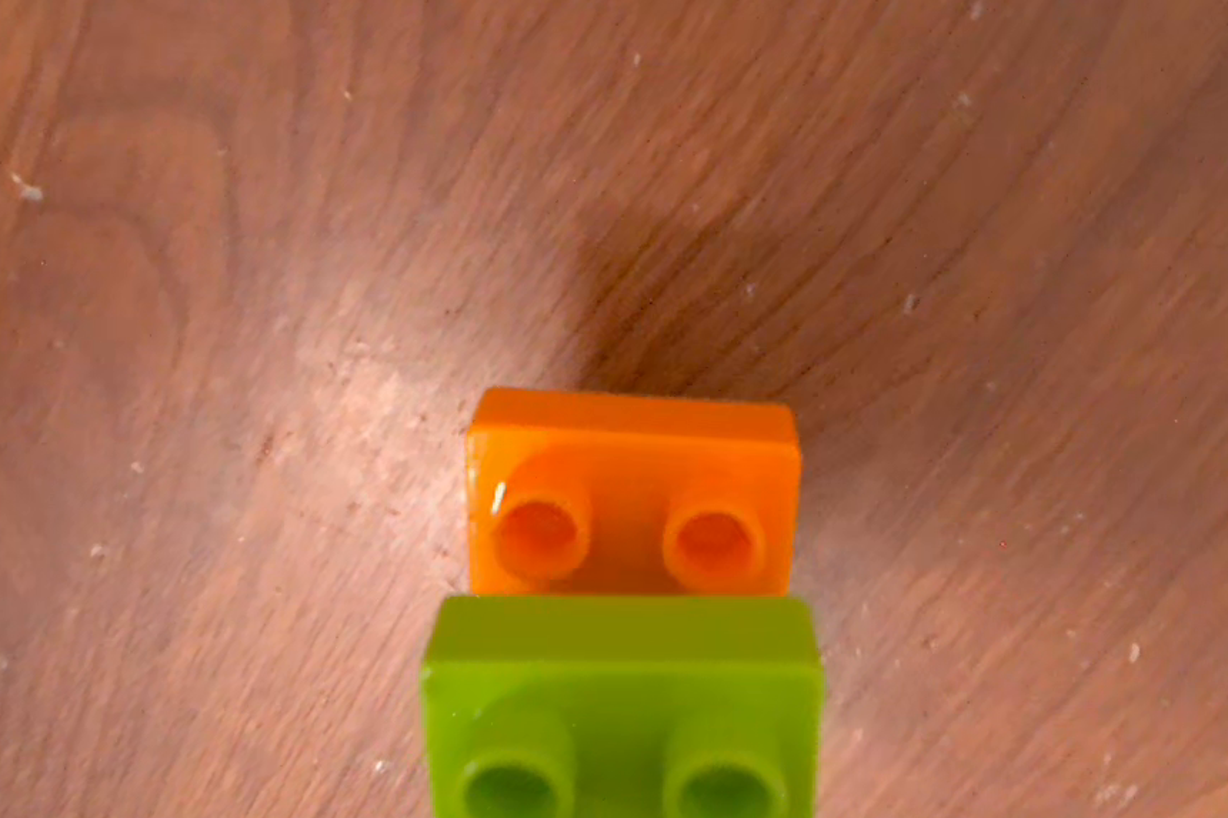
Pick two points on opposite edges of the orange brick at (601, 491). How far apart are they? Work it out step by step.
Real size ≈ 3.2 cm
Opposite edges: (467, 491), (798, 493)
Size in pixels = sqrt((798 - 467)^2 + (493 - 491)^2) = 331 px
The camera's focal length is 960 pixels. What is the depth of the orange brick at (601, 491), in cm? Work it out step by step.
Distance from the camera = focal length * real size / size in pixels = 960 * 3.2 / 331 = 9.3 cm
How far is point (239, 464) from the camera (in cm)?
12.6
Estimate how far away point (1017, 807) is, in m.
0.140
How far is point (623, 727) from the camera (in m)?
0.075
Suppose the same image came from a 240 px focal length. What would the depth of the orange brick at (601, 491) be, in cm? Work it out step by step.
Distance from the camera = focal length * real size / size in pixels = 240 * 3.2 / 331 = 2.3 cm
